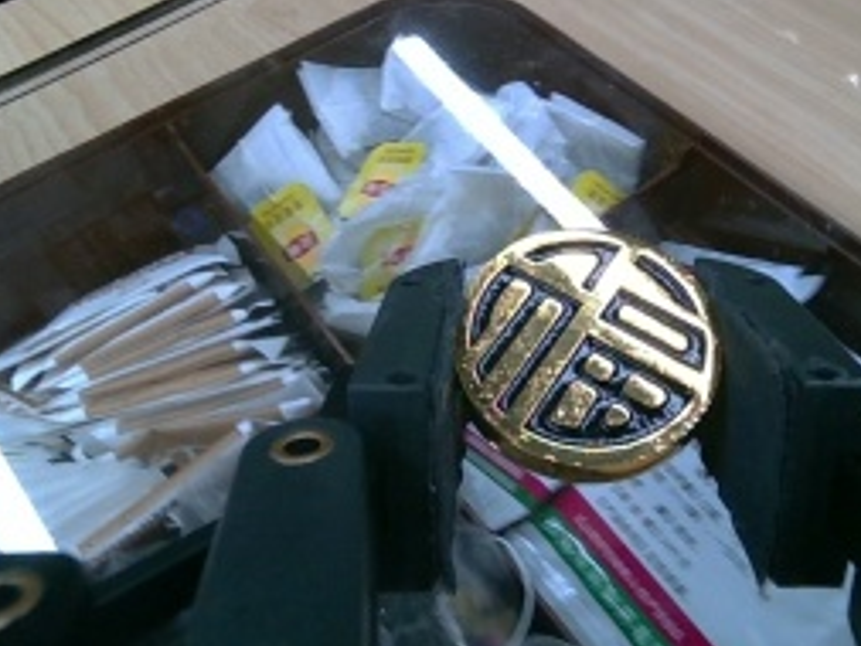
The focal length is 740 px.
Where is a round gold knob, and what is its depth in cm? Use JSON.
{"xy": [587, 355], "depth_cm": 9.0}
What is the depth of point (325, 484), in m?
0.062
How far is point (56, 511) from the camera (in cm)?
17.4
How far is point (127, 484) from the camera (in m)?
0.178
